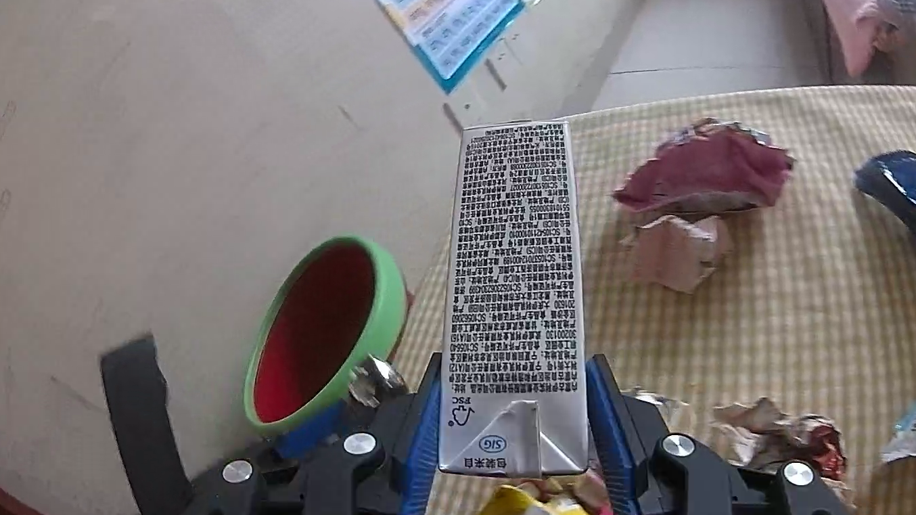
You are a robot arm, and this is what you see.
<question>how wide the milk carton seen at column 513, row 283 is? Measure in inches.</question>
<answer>1.5</answer>
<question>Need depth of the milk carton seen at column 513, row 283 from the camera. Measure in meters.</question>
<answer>0.114</answer>
